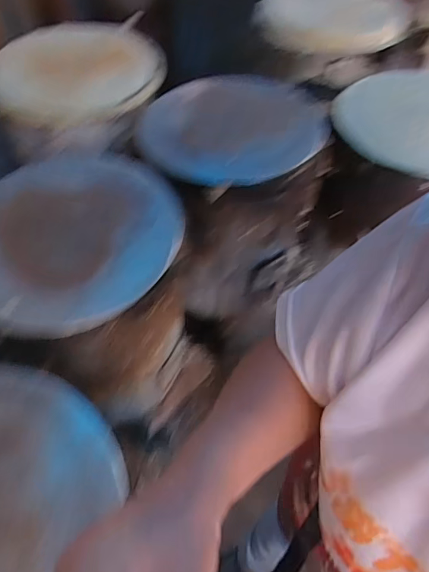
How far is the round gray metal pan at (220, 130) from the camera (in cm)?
85.2
